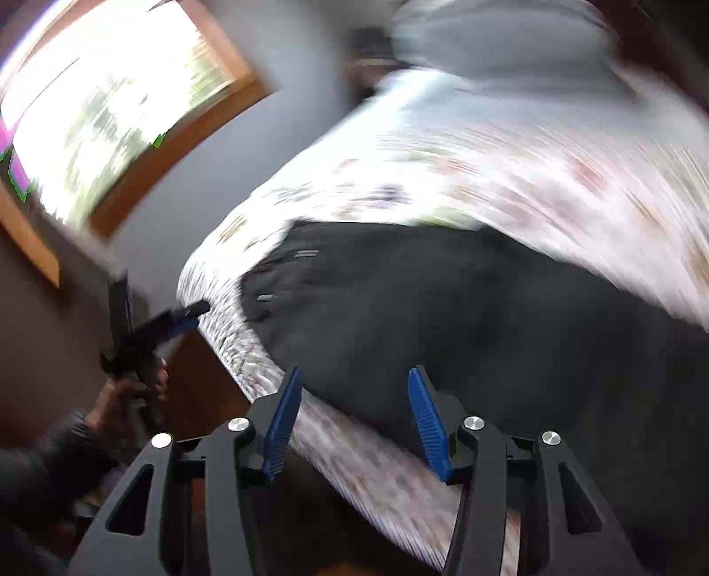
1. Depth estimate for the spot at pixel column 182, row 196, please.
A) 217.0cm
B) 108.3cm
B
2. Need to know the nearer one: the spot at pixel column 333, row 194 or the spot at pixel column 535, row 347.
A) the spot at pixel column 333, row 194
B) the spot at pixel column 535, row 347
B
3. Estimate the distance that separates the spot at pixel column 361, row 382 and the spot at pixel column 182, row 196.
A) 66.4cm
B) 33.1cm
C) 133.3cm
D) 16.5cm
C
